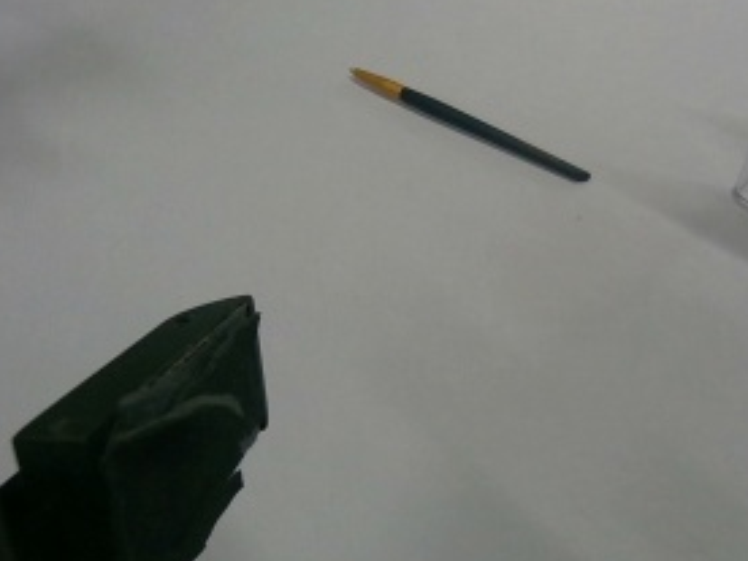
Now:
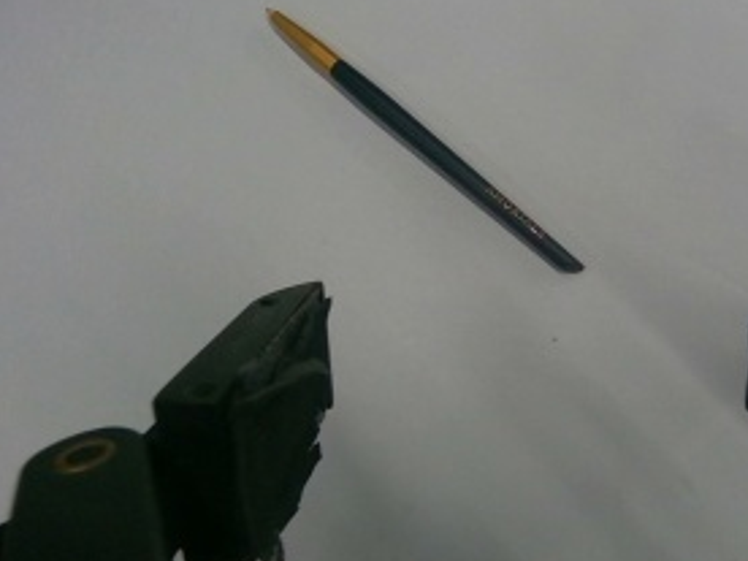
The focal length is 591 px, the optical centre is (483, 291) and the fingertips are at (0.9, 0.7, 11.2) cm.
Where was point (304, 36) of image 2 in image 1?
[378, 79]
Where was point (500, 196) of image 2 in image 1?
[527, 144]
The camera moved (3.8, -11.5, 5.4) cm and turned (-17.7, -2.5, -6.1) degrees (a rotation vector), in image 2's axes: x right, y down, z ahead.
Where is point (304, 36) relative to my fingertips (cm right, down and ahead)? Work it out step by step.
In image 1: (378, 79)
Lens distortion: small
With the camera's turn undone = (378, 79) rotated by (17.7, 2.5, 6.1) degrees = (426, -170)
Shift in y = -170 - 36 = -206 px
Pixels from centre = -170 - 291 = -461 px
Depth = (focal length × move down - pixels from centre × move ahead) / shift = (591 × (-11.5) - (-461) × 5.4) / (-206) = (-6796.5 - (-2489.4)) / (-206) = -4307.1 / (-206) = 20.9 cm
Right of the camera = (x - centre x) × depth / focal length = (304 - 483) × 20.9 / 591 = -6.3 cm
Down from the camera = (y - centre y) × depth / focal length = (36 - 291) × 20.9 / 591 = -9.0 cm
Offset = (right, down, depth) - fingertips = (-6.3, -9.0, 20.9) - (0.9, 0.7, 11.2) = (-7.2, -9.7, 9.7) cm
Would closing now pinch that exact spot? no
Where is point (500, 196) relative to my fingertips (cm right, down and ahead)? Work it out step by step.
In image 1: (527, 144)
Lens distortion: small
With the camera's turn undone = (527, 144) rotated by (17.7, 2.5, 6.1) degrees = (589, -66)
Shift in y = -66 - 196 = -262 px
Pixels from centre = -66 - 291 = -357 px
Depth = (focal length × move down - pixels from centre × move ahead) / shift = (591 × (-11.5) - (-357) × 5.4) / (-262) = (-6796.5 - (-1927.8)) / (-262) = -4868.7 / (-262) = 18.6 cm
Right of the camera = (x - centre x) × depth / focal length = (500 - 483) × 18.6 / 591 = 0.5 cm
Down from the camera = (y - centre y) × depth / focal length = (196 - 291) × 18.6 / 591 = -3.0 cm
Offset = (right, down, depth) - fingertips = (0.5, -3.0, 18.6) - (0.9, 0.7, 11.2) = (-0.4, -3.7, 7.4) cm
Would closing now pinch that exact spot? no
